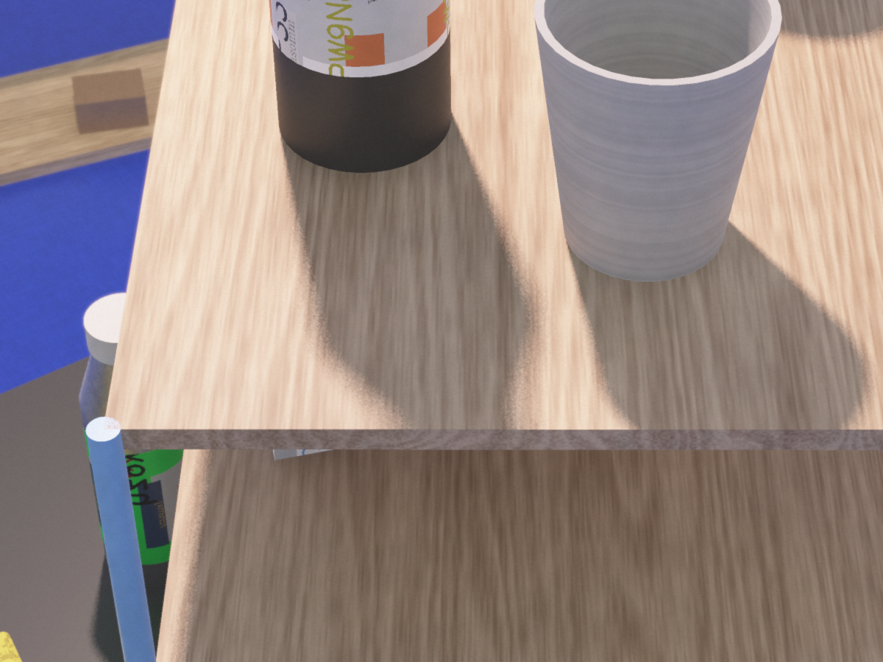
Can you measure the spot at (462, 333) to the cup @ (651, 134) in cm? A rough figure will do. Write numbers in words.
Nine centimetres.

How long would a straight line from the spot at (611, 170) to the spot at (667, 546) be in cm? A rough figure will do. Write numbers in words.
Nineteen centimetres.

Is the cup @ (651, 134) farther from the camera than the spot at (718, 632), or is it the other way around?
The spot at (718, 632).

